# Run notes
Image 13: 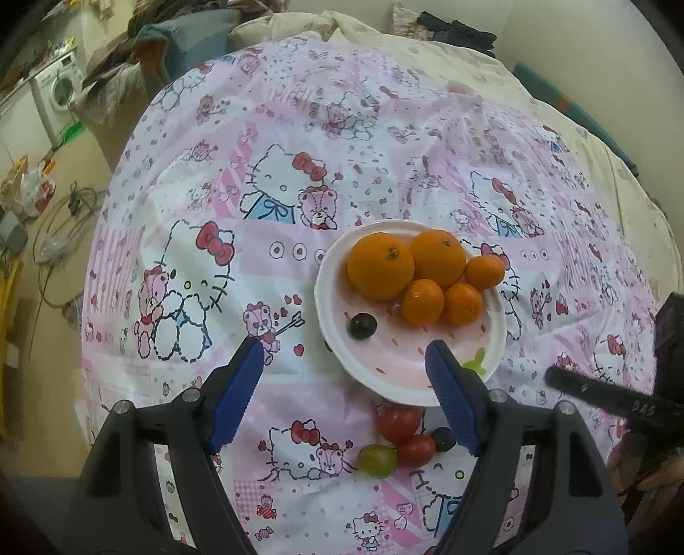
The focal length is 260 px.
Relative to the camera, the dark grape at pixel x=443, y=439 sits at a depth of 182 mm.
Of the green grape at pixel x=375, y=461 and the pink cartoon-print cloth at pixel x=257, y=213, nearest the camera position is the green grape.
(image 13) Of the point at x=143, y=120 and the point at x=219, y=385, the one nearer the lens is the point at x=219, y=385.
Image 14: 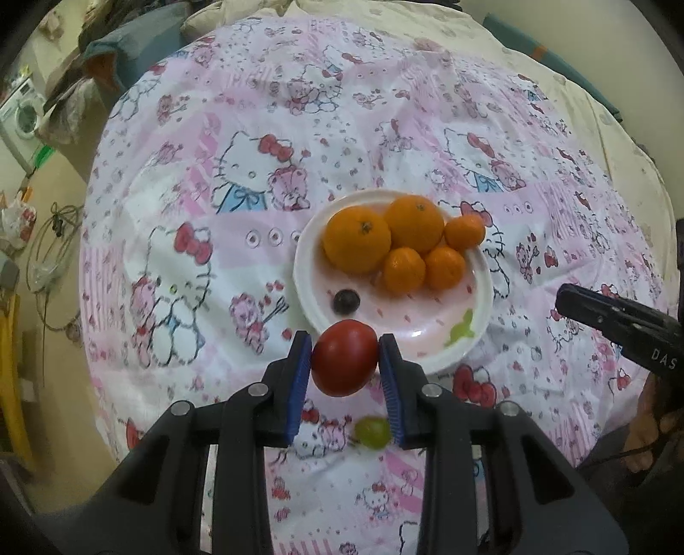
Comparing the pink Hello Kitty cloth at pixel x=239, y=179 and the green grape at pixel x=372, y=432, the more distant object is the pink Hello Kitty cloth.
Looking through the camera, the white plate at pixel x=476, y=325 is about 225 mm away.
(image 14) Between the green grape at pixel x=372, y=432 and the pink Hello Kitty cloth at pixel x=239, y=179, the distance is 284 mm.
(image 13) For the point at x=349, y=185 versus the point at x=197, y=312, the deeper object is the point at x=349, y=185.
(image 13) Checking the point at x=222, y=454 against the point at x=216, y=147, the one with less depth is the point at x=222, y=454.
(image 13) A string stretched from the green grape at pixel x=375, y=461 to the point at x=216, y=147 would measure 375 mm.
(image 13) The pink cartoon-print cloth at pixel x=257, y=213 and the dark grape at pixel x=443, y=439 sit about 278 mm from each other.
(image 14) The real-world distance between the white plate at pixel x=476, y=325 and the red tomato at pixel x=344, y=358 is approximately 172 mm.
